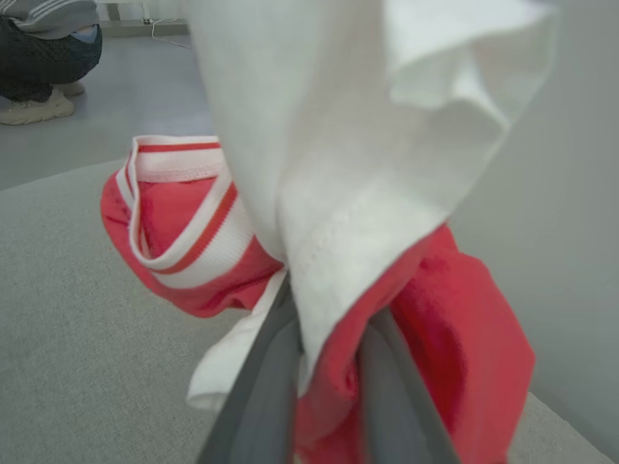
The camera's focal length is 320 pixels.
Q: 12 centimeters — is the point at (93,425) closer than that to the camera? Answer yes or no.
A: No.
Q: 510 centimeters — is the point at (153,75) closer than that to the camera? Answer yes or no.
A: Yes.
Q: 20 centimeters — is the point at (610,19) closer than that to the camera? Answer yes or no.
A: No.
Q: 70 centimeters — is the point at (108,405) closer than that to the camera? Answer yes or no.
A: Yes.
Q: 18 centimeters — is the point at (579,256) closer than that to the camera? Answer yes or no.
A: No.
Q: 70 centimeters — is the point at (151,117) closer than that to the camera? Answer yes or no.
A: No.
